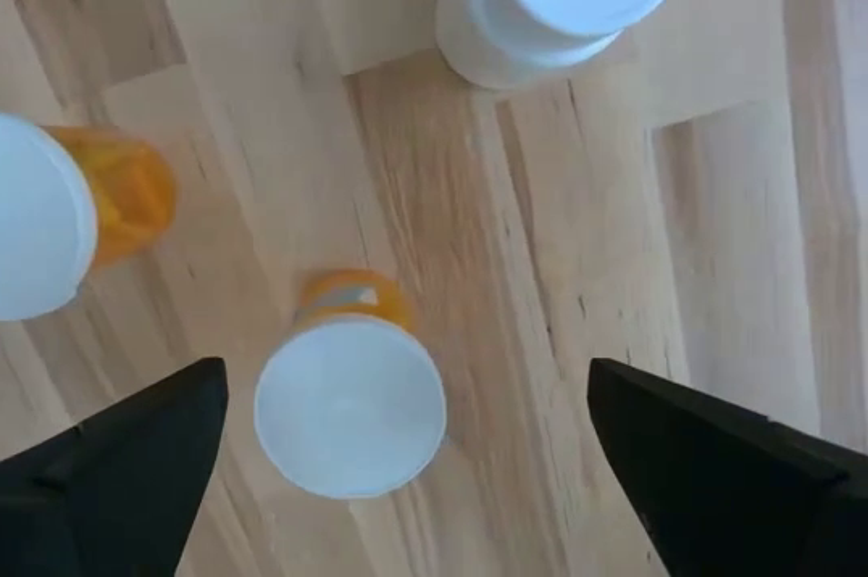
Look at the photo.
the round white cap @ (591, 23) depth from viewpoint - 9.3 cm
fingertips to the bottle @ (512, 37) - 7.3 cm
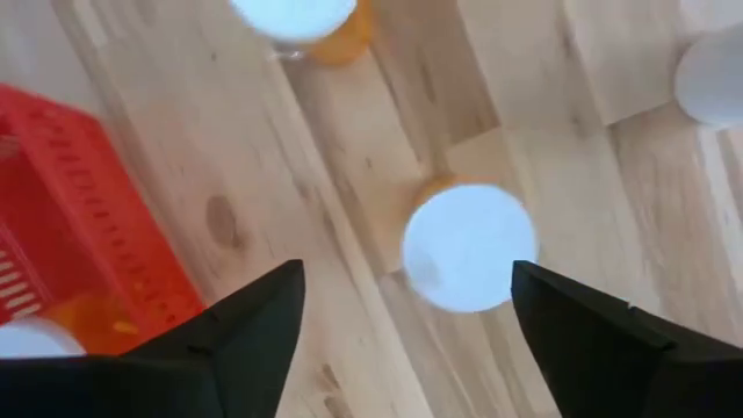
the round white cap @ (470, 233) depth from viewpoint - 12.4 cm
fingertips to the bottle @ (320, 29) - 8.1 cm
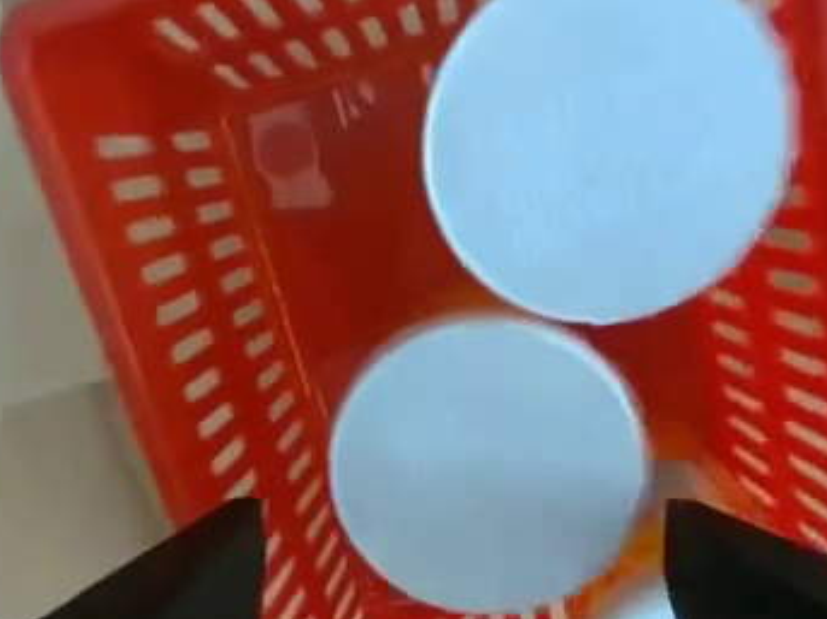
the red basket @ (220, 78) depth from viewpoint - 14.6 cm
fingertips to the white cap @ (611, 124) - 5.6 cm
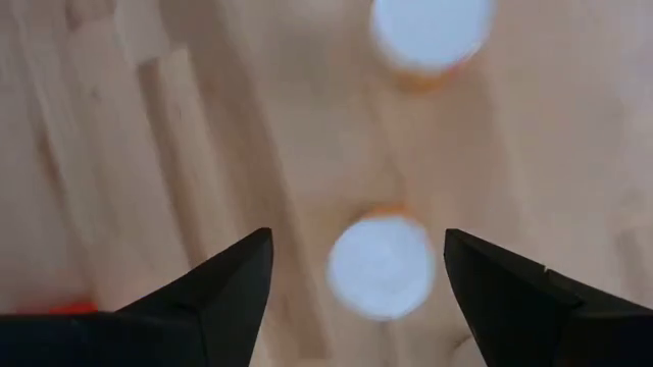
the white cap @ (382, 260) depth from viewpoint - 14.0 cm
